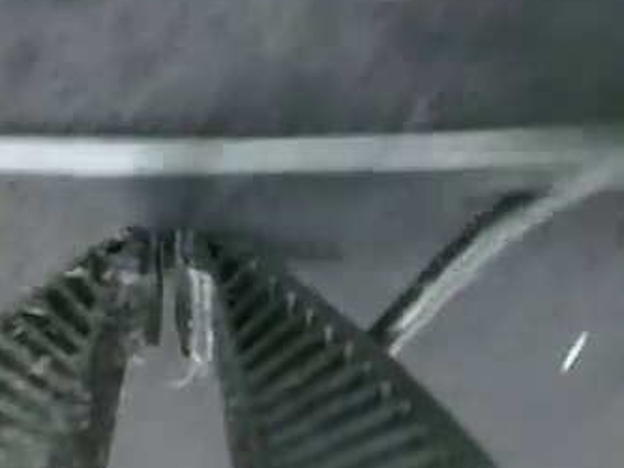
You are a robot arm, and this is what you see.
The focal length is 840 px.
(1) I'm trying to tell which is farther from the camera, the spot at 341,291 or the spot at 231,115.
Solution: the spot at 341,291
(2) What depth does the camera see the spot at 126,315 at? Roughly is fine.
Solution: 119 mm
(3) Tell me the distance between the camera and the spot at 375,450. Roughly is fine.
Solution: 93 mm
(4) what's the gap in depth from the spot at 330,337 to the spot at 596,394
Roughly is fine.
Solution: 50 mm
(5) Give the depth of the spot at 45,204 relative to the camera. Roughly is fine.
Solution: 130 mm
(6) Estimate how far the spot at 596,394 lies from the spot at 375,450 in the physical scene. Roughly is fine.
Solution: 78 mm
